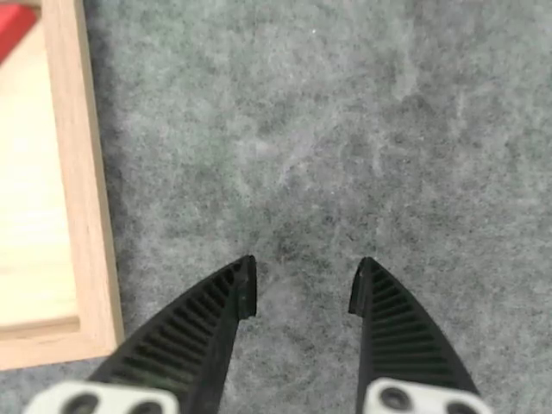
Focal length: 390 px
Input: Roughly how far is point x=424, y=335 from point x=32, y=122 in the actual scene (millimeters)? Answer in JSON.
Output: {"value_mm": 131}
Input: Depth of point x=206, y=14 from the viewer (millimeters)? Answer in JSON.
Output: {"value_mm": 131}
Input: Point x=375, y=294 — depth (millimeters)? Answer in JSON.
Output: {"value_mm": 110}
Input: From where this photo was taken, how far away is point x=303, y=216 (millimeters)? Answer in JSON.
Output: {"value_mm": 139}
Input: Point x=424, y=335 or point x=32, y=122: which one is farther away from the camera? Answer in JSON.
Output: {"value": "point x=32, y=122"}
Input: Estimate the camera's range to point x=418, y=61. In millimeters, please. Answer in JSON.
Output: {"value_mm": 139}
